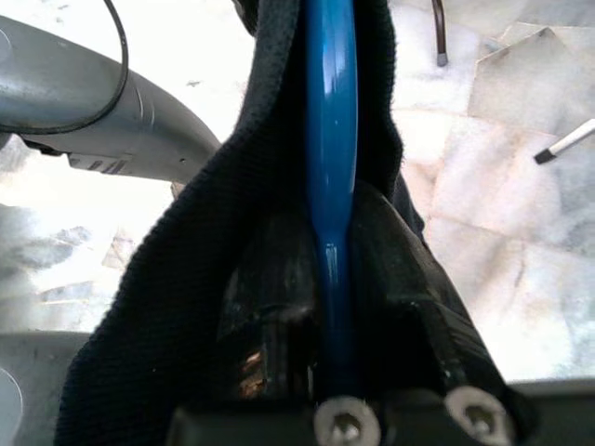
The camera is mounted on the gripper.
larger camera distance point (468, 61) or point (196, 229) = Point (468, 61).
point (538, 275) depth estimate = 78.7 cm.
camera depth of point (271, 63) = 7.2 cm.
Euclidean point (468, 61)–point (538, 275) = 57.0 cm.
